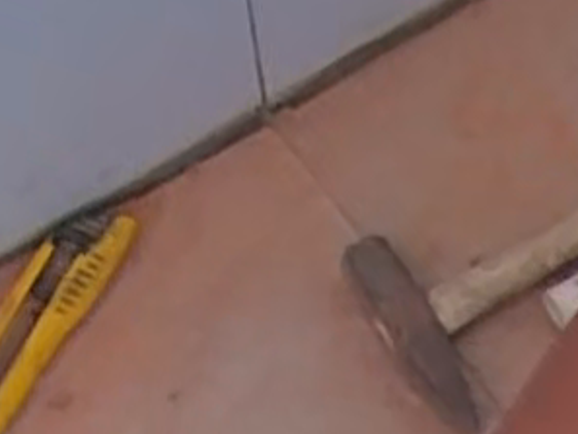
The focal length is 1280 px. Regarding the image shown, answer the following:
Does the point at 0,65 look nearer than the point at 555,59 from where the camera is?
Yes

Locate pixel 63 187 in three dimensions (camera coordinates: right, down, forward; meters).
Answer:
(-0.105, -0.014, 0.605)

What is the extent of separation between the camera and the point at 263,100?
0.652 meters

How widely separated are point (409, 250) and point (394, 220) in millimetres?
20

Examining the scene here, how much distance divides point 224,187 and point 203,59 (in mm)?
67

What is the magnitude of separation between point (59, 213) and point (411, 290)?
0.169 meters

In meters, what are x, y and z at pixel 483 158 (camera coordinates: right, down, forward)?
(0.098, -0.029, 0.641)

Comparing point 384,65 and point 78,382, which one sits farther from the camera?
point 384,65

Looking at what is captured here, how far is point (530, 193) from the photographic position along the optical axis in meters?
0.621

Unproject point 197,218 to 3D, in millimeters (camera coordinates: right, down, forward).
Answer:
(-45, 1, 636)

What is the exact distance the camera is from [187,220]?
63.6 centimetres

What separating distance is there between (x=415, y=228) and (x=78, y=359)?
16.7 centimetres

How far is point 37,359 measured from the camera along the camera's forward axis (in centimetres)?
59.2

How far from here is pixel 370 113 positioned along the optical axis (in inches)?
25.89

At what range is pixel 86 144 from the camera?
23.68 inches

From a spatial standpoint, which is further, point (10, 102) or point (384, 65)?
point (384, 65)

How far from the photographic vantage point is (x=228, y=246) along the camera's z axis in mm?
623

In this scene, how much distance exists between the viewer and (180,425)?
0.574 meters

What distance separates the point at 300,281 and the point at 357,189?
0.058m

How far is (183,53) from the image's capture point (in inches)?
24.02

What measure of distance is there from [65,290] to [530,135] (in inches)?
9.51
